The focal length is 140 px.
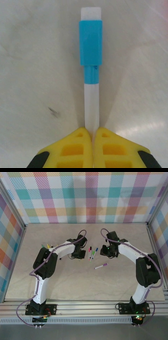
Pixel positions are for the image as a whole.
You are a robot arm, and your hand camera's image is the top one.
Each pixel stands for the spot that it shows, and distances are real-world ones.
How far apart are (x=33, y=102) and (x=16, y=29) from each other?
0.150 feet

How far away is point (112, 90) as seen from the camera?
0.298 ft

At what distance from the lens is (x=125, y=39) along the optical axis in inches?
3.33

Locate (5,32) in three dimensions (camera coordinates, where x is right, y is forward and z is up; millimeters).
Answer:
(-46, 83, 30)

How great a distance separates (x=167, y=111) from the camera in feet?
0.310

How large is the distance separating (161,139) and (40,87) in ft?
0.313

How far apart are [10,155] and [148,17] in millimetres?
132

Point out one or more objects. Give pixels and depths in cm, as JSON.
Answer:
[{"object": "pen", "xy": [91, 98], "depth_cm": 8.2}]

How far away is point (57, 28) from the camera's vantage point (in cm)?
8.3

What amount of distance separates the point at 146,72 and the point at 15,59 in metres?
0.084

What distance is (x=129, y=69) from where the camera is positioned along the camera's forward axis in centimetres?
8.8

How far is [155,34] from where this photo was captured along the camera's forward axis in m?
0.084

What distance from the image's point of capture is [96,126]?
8.7 centimetres

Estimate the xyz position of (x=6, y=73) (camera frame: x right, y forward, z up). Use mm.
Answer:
(-48, 88, 7)

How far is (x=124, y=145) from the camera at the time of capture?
0.218 ft
